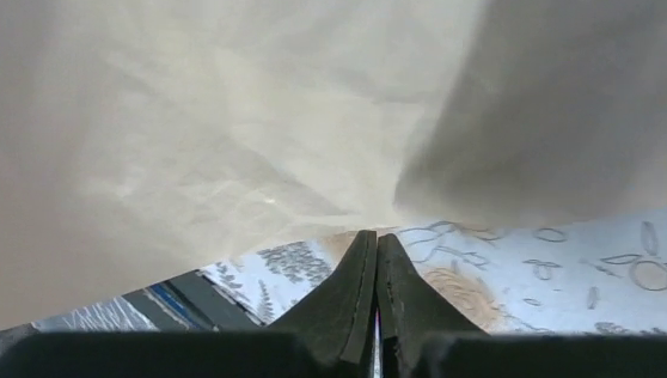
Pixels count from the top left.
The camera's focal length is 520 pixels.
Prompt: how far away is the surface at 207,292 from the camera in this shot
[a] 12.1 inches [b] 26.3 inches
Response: [a] 12.1 inches

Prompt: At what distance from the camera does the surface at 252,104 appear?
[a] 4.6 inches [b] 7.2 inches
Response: [b] 7.2 inches

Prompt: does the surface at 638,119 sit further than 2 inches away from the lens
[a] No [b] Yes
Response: [b] Yes

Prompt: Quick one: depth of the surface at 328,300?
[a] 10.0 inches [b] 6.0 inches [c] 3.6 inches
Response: [c] 3.6 inches

